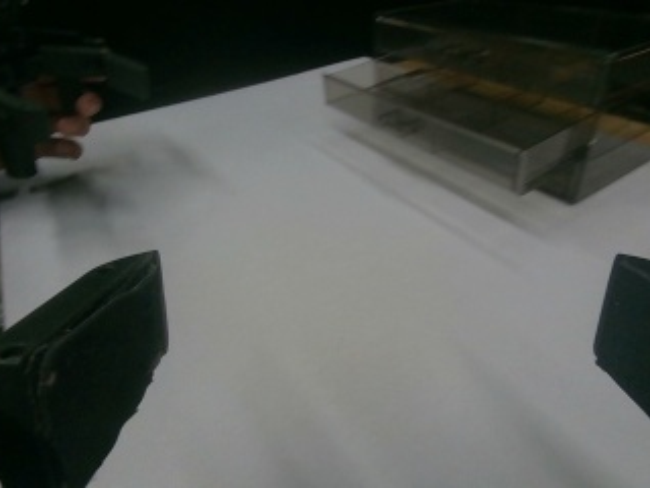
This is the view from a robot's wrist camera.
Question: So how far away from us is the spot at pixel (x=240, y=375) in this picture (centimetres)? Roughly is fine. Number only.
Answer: 23

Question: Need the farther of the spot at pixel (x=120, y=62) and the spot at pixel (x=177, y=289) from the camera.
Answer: spot at pixel (x=120, y=62)

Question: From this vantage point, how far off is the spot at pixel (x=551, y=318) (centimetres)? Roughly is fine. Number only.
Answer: 24

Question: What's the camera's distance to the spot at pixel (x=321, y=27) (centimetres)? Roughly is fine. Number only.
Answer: 67

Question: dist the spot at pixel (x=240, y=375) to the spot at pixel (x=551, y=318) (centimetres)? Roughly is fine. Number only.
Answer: 17

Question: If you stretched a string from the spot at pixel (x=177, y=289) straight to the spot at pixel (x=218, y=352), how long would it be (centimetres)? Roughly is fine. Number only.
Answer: 6

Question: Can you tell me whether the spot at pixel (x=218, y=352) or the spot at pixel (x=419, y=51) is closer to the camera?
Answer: spot at pixel (x=218, y=352)

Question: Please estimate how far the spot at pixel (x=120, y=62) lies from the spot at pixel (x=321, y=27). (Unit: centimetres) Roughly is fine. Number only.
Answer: 41

